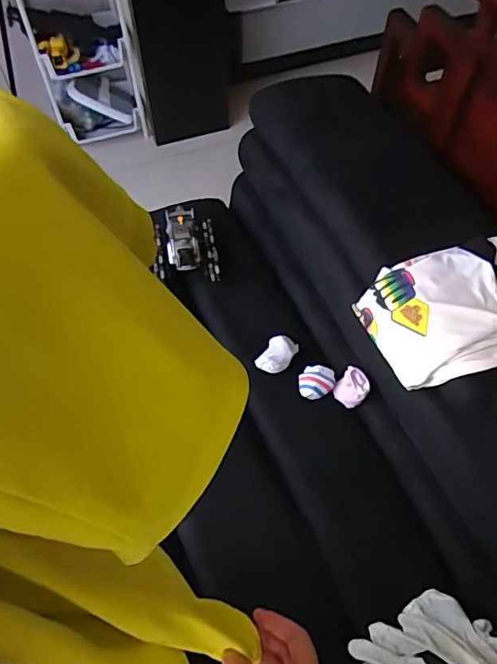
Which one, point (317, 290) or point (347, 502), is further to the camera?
point (317, 290)

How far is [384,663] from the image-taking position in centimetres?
65.2

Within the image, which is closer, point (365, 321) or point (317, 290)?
point (365, 321)

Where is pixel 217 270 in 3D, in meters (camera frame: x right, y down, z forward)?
(-0.073, -0.148, 1.230)

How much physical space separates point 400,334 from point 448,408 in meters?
0.161

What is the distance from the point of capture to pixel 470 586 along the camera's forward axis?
0.851 meters

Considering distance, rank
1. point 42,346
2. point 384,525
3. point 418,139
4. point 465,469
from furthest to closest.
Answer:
point 418,139
point 384,525
point 465,469
point 42,346

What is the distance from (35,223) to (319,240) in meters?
1.078

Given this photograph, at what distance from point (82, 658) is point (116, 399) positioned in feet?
0.642

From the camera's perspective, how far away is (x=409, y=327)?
897 mm

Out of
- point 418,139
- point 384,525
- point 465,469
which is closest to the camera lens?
point 465,469

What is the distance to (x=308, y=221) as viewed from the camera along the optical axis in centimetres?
125.0

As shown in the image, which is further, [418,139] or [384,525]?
[418,139]

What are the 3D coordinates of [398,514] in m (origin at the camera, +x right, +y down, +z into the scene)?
(0.309, 0.374, 0.983)

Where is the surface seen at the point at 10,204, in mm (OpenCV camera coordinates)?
(-90, -48, 197)

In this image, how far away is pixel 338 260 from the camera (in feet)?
3.885

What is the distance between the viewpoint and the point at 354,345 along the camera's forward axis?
1130 millimetres

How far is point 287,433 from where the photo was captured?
110.4 cm

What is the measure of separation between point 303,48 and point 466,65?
135.9cm

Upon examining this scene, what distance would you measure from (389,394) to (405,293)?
240 mm

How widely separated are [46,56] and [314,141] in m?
1.028

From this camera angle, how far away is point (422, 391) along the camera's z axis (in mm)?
930

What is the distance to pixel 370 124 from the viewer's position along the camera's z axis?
117.3 cm
